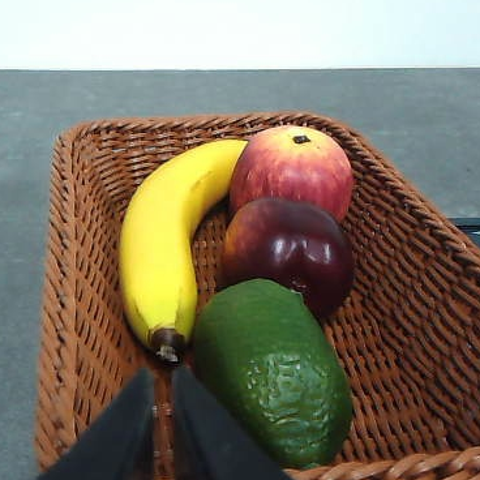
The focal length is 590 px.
Would swinging the camera left bring the banana closer to the middle of the image?

Yes

In standard image pixel coordinates, would the check x(the banana) < x(the dark purple fruit at (x=292, y=252)) pass?

Yes

If a function returns true when its first argument is farther from the camera, does `check(the banana, the avocado)` return true?

Yes

